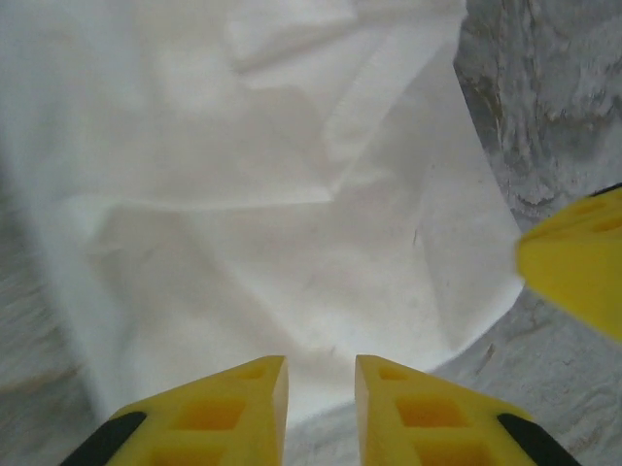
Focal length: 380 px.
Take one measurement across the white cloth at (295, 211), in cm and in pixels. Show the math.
Real span ≈ 25.1 cm
Edges: (29, 211), (509, 211)
Span in pixels = 509 − 29 = 480 px
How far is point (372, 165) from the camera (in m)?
0.186
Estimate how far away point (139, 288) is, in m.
0.160
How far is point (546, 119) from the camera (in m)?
0.279
